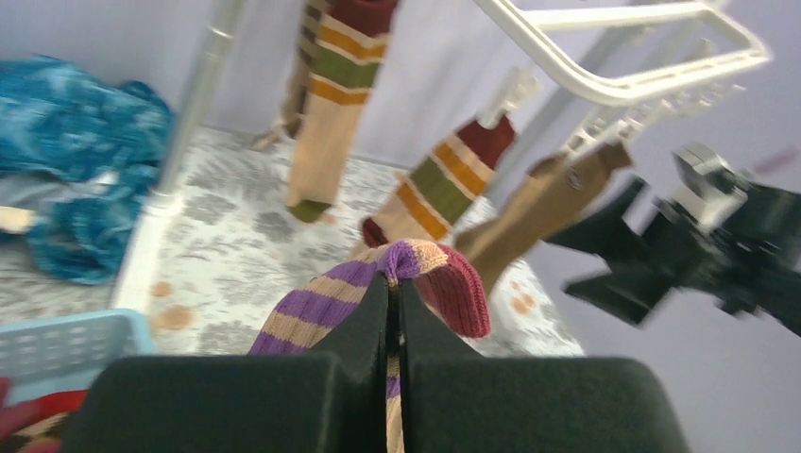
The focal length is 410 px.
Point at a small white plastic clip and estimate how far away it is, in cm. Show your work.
Position in the image: (521, 84)
Endpoints: (480, 125), (533, 72)
Apparent size = sqrt((533 - 480)**2 + (125 - 72)**2) = 75 px
Physical size ~ 5.6 cm
Distance = focal length * physical size / apparent size = 410 * 5.6 / 75 = 30.6 cm
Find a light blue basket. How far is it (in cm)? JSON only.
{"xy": [57, 349], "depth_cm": 31.8}
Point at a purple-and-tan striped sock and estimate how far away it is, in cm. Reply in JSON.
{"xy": [315, 307], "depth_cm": 15.5}
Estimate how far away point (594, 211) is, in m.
0.456
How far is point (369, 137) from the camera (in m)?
0.832
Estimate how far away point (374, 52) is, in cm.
42.9
